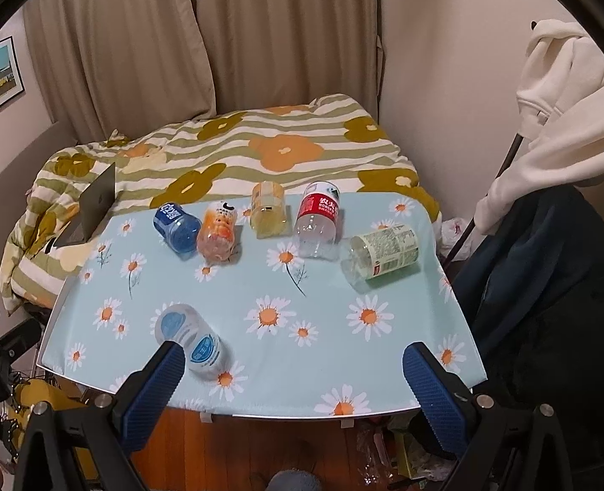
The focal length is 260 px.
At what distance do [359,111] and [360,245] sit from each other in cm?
107.9

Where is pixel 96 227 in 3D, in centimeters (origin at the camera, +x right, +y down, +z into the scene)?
(-80.7, -9.3, 79.6)

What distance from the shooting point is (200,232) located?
37.7 cm

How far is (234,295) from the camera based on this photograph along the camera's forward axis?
360 mm

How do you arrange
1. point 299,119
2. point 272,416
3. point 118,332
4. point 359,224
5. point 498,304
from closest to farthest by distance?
point 272,416 < point 498,304 < point 118,332 < point 359,224 < point 299,119

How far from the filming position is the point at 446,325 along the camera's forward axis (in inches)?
10.90

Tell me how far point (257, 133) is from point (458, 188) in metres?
0.835

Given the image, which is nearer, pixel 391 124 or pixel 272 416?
pixel 272 416

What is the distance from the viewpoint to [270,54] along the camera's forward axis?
3.947ft

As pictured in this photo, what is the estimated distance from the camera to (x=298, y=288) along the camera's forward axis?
36.5cm

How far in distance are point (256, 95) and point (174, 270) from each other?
54.57 inches

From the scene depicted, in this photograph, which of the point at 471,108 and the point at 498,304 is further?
the point at 471,108

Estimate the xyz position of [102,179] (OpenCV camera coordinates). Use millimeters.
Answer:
(-759, -279, 769)

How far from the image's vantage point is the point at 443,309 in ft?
0.953

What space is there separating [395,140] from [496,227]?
1148 mm

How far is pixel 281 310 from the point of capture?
0.343 meters

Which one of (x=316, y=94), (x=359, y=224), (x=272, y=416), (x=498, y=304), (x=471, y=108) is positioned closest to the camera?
(x=272, y=416)

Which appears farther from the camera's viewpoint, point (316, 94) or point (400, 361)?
point (316, 94)

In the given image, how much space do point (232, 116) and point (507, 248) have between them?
4.495ft

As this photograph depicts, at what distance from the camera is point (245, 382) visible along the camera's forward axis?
275 millimetres

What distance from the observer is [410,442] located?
61.6 cm

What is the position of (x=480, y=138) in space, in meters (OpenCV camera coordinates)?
(0.550, -0.344, 0.619)

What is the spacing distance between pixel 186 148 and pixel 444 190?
1149mm
